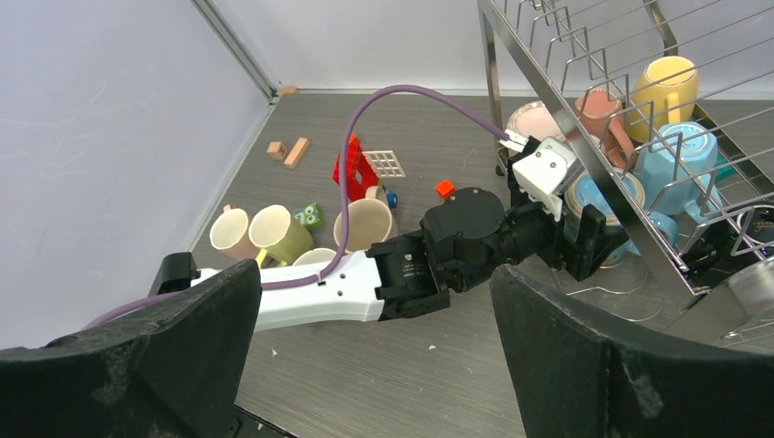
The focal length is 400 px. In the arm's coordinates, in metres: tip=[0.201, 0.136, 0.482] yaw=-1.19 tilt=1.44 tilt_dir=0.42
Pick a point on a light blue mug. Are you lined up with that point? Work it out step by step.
Light blue mug: at (581, 195)
Where the gripper would land if lowered straight down: (495, 412)
Offset right in the picture ≈ 0.133 m
Offset up in the picture ≈ 0.165 m
Picture right, in the arm's axes = (cos(yaw), sin(yaw)) = (cos(-1.19), sin(-1.19)) = (0.372, -0.928)
Picture up, in the arm's axes = (-sin(yaw), cos(yaw)) = (0.928, 0.372)
Move = offset right × picture right + offset up × picture up = 0.133 × (0.372, -0.928) + 0.165 × (0.928, 0.372) = (0.203, -0.062) m
Goal = tip + move = (0.201, 0.136) + (0.203, -0.062) = (0.404, 0.074) m
Length of the move = √(0.203² + (-0.062)²) = 0.212 m
Lined up (within 0.02 m)? 0.212 ≥ 0.02, so no
